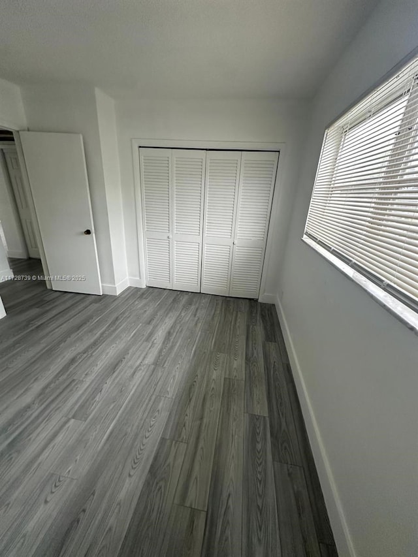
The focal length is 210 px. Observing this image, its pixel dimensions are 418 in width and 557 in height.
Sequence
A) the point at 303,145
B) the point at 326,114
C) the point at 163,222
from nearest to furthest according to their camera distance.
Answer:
the point at 326,114 → the point at 303,145 → the point at 163,222

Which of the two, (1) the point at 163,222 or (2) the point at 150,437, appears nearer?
(2) the point at 150,437

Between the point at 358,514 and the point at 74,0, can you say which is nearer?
the point at 358,514

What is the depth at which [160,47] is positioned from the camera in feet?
5.18

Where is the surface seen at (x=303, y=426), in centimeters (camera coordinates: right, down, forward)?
(63, 99, 138)

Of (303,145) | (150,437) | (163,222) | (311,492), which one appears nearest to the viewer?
(311,492)

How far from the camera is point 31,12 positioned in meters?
1.31

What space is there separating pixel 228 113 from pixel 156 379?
2.85m

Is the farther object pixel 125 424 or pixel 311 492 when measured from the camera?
pixel 125 424

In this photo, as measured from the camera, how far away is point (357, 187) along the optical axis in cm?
116

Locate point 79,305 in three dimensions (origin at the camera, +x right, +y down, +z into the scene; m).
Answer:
(-1.71, 0.35, 2.72)

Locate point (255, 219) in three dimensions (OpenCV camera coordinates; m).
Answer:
(0.60, -0.77, 2.66)

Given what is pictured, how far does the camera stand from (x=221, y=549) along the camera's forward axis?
2.86 ft

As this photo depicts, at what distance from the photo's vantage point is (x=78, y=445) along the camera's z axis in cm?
121

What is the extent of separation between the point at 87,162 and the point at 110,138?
43cm

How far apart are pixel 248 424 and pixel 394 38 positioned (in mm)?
2228

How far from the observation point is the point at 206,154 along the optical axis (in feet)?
8.23

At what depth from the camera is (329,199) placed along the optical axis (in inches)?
60.1

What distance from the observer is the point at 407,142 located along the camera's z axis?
83 centimetres

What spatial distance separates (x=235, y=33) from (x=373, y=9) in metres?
0.80

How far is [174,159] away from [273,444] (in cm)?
296

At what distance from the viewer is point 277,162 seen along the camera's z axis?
7.93 feet

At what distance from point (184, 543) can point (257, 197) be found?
2.82 m
